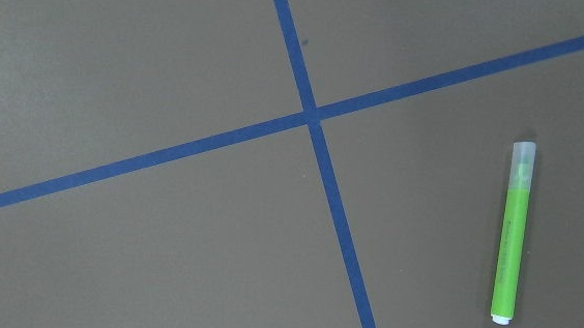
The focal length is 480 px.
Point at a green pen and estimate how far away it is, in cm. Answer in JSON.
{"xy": [517, 206], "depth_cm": 35.1}
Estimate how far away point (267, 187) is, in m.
0.366
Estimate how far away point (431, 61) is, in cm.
36.4
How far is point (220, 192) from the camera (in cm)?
36.6
